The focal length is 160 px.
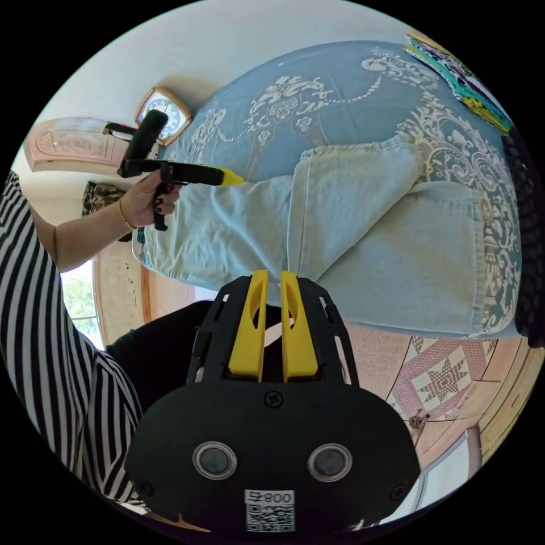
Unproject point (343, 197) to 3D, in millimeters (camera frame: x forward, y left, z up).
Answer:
(264, -139, 154)

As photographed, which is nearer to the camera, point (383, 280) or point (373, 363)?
point (383, 280)

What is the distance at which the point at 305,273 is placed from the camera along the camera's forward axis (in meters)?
0.327

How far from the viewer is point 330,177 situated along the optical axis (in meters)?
0.273

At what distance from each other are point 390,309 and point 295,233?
9.60 inches

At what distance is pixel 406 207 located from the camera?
0.682ft

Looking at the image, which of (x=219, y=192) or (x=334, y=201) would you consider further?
(x=219, y=192)

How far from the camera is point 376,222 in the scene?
246 millimetres

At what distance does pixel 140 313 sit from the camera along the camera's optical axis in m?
2.965

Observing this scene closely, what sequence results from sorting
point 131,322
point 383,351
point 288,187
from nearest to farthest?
point 288,187, point 383,351, point 131,322

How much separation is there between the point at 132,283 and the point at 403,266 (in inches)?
166.99

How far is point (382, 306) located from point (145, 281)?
4.203 m

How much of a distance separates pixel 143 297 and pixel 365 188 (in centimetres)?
426.8

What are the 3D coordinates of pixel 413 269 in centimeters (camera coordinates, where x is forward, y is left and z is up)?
(21.4, -25.2, 1.6)

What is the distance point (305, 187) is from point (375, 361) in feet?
3.496

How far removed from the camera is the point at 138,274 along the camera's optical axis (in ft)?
9.548

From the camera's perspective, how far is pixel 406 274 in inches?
8.81

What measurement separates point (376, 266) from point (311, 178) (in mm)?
221

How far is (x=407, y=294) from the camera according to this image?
0.225 metres

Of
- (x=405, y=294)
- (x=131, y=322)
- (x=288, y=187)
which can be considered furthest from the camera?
(x=131, y=322)

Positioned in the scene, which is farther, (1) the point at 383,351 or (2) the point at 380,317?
(1) the point at 383,351

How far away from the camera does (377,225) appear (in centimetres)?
24.5

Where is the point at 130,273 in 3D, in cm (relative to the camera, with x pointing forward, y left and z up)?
(272.6, 314.5, 11.7)
